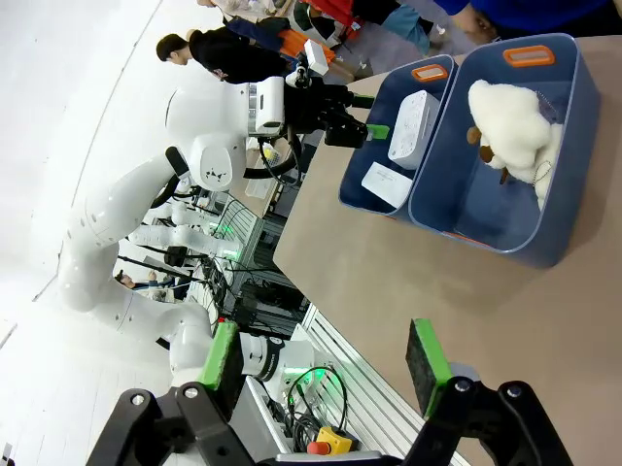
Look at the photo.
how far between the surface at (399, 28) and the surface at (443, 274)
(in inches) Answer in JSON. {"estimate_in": 99.7}
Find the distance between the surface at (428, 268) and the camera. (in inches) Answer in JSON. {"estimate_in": 20.4}
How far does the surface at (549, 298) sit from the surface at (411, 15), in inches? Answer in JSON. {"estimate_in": 105.1}
